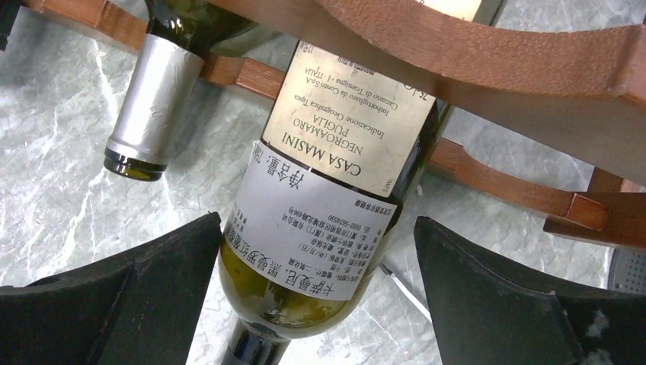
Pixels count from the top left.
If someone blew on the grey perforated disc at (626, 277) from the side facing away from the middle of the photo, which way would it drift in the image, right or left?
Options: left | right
left
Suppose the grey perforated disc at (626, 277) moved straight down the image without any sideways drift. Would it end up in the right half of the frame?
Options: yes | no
yes
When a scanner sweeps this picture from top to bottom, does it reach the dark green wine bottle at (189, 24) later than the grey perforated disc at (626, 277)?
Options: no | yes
no
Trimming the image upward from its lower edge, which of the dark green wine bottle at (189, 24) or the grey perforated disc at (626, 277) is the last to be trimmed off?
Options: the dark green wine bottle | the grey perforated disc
the dark green wine bottle
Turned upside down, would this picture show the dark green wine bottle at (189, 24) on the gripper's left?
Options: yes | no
no
